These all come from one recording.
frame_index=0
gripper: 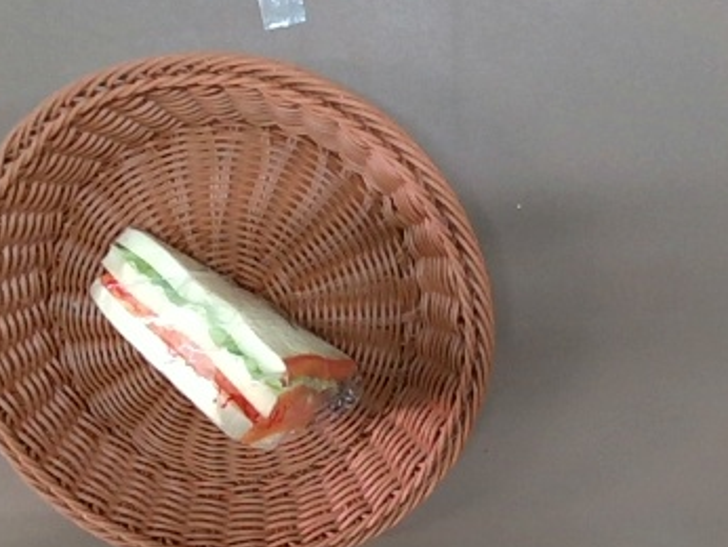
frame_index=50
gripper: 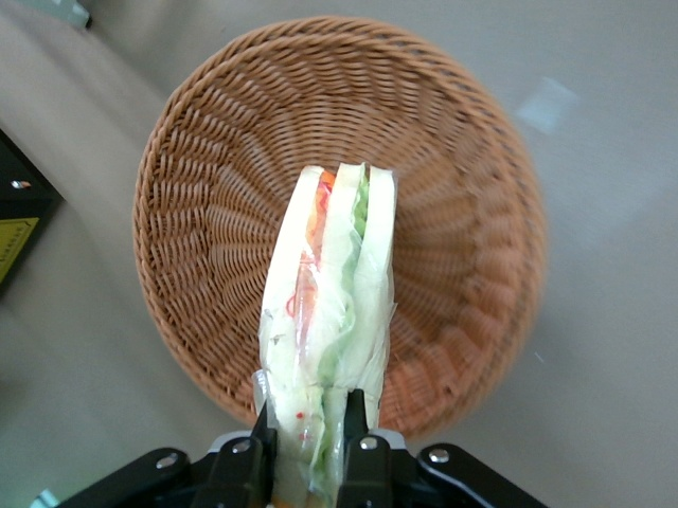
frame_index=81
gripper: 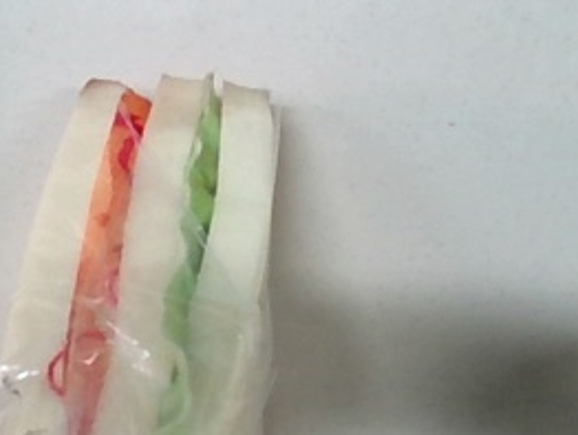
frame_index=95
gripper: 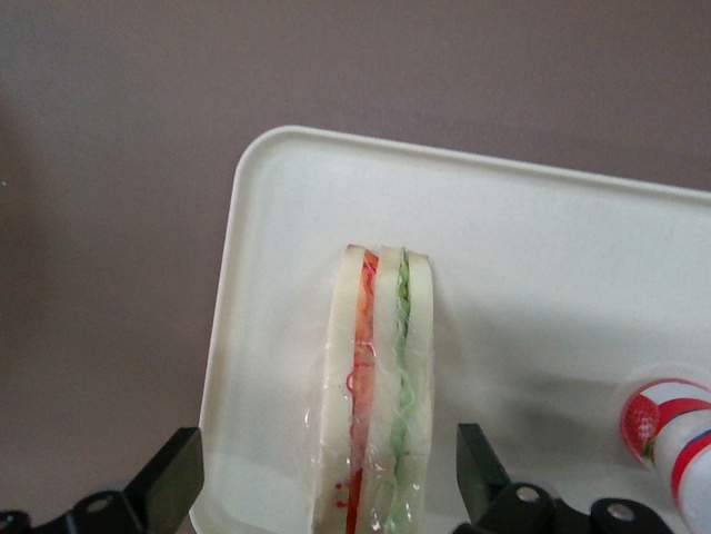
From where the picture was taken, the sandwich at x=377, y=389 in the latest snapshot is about 18.4 cm away.
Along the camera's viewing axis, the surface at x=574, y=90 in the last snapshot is 21.8 cm out.
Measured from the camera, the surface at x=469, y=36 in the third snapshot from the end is 28.3 cm away.
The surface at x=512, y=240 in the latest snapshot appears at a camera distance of 22.8 cm.
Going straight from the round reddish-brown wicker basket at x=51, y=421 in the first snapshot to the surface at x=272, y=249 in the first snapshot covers 16.9 cm.
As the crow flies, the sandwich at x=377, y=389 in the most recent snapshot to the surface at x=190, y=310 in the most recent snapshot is 14.6 cm.
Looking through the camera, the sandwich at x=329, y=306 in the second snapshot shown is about 16.2 cm away.
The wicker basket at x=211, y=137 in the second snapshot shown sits 32.0 cm from the camera.
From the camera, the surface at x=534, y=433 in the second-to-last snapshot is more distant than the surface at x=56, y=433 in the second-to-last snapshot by 6.9 cm.
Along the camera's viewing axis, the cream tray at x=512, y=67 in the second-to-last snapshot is 21.2 cm out.
